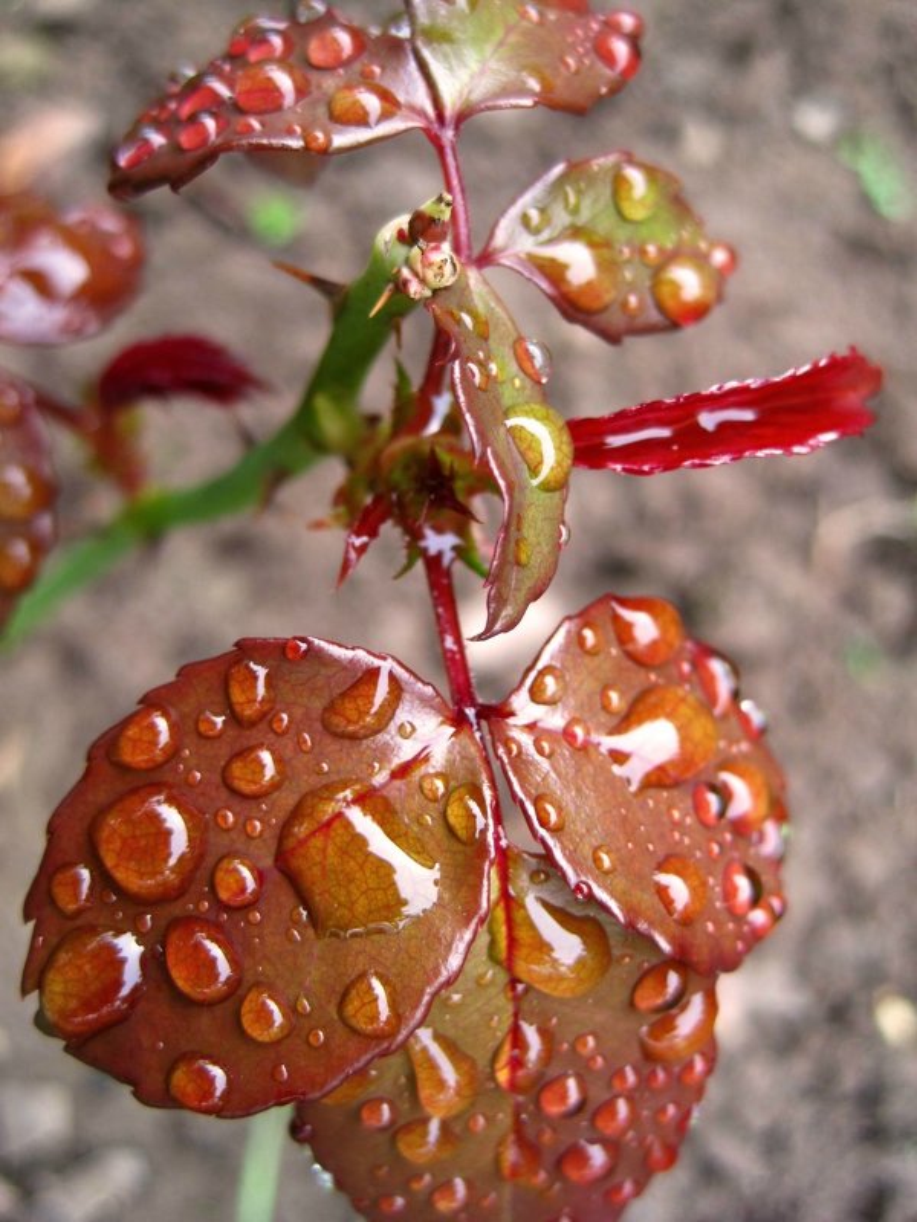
Prompt: I'd like the distance from the camera to the water droplet @ 356,860. A rough figure will do.
Response: ~13 cm

Prompt: The water droplet @ 356,860 — how wide is it in reality? A rough figure will do.
Response: ~1 cm

Prompt: Measure the straight-line distance from the red leaflet @ 734,419 to the water droplet @ 356,860. A rough figure will do.
Response: ~4 cm

Prompt: In the real world, how wide is the reddish leaf @ 262,877? A rough figure will do.
Response: ~3 cm

Prompt: Compute the depth of the small water droplet @ 200,960 in camera coordinates. A rough figure will do.
Response: ~13 cm

